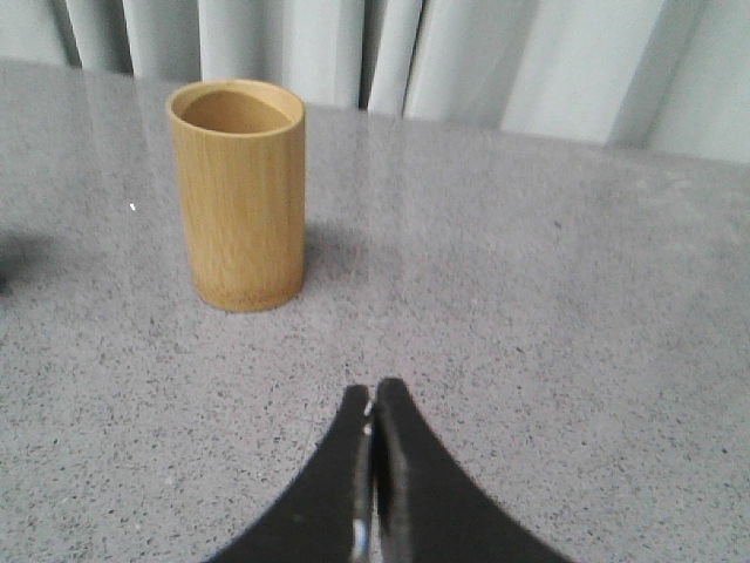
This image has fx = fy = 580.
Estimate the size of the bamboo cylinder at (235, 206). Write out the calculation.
Physical span ≈ 14.7 cm
Edges: (235, 80), (235, 310)
Apparent span = 310 - 80 = 230 px
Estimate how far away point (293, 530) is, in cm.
6.7
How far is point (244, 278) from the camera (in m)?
0.366
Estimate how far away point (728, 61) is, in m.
0.621
